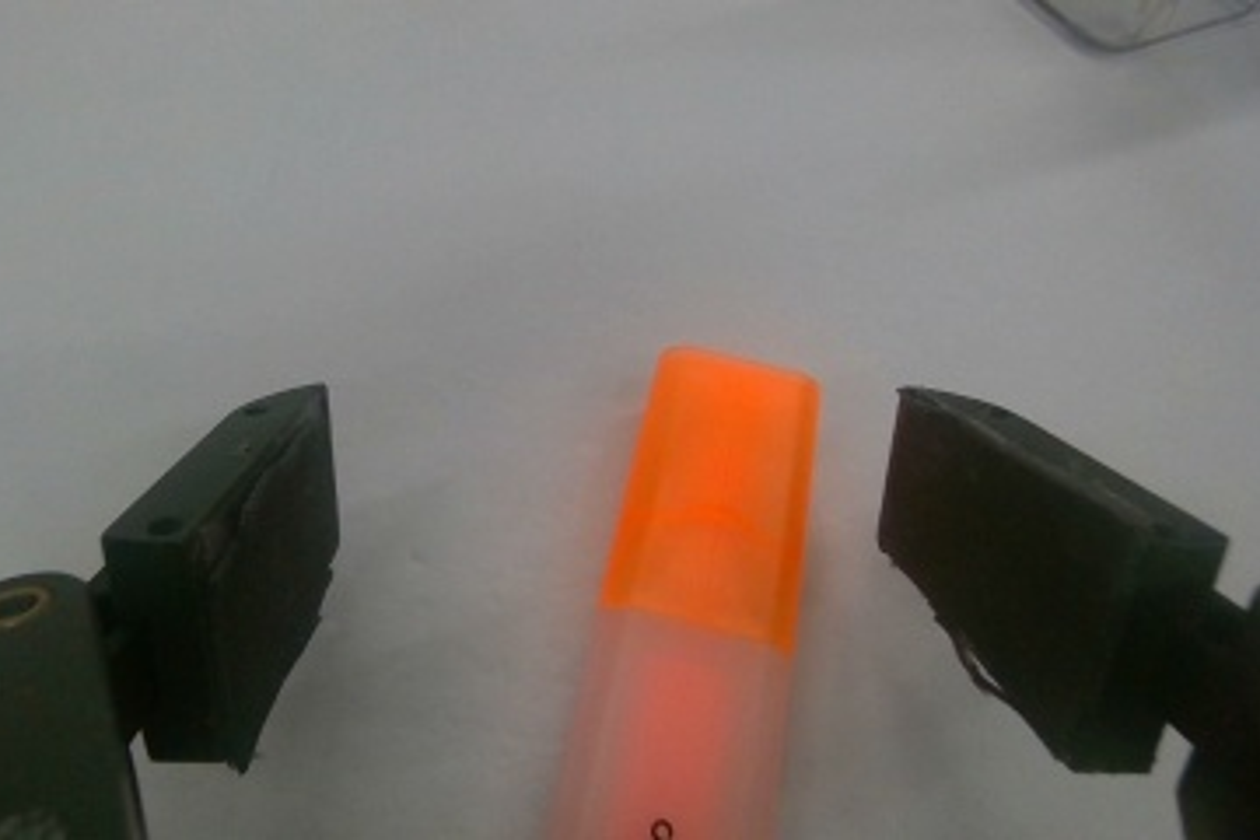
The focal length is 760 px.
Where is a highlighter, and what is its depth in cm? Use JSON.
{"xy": [673, 761], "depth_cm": 8.3}
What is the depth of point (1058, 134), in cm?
15.8
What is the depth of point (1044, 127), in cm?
15.8
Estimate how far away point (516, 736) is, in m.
0.10
